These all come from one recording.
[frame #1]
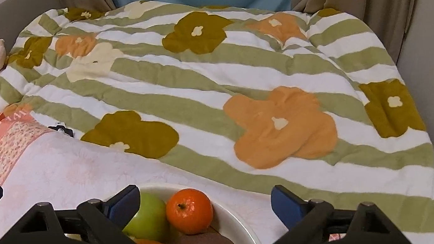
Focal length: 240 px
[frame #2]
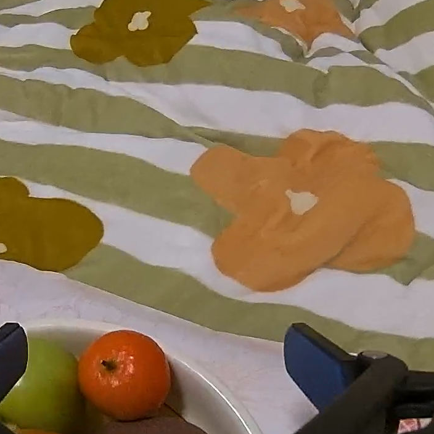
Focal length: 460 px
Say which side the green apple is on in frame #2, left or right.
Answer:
left
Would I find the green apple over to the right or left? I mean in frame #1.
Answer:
left
